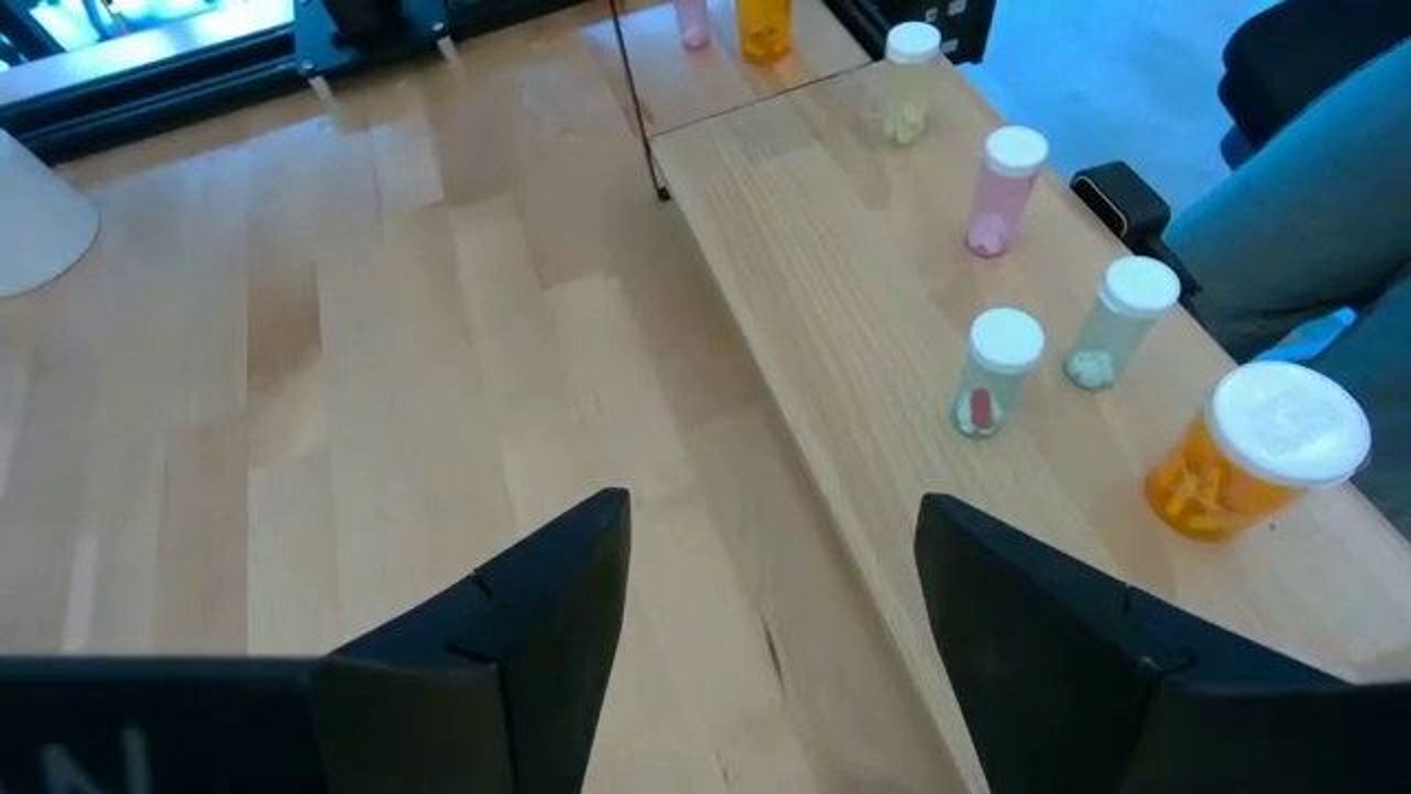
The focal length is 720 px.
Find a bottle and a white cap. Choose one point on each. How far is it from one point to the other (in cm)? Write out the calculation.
Bottle: at (1138, 294), depth ~ 26.9 cm
White cap: at (1286, 420), depth ~ 23.1 cm
Offset in the image plane ~ 5.4 cm
Depth offset = 26.9 - 23.1 = 3.8 cm
Straight-line distance = sqrt(offset in the image plane**2 + depth offset**2) = sqrt(5.4**2 + 3.8**2) = 6.6 cm
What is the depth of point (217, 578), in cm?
36.8
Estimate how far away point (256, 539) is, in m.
0.377
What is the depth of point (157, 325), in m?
0.469
